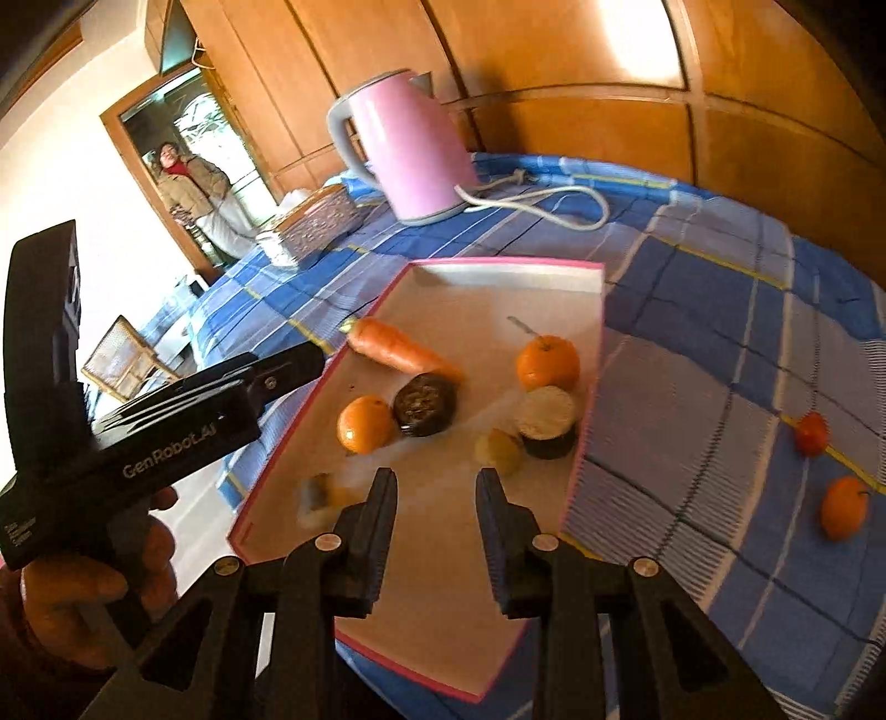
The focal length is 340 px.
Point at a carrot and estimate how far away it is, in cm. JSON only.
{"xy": [395, 346], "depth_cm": 24.9}
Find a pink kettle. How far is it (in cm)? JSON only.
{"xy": [413, 155], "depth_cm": 39.1}
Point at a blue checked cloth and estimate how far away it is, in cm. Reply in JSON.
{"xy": [720, 343], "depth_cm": 19.3}
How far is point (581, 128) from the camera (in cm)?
36.1
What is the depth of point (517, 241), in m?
0.35
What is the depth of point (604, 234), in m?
0.31
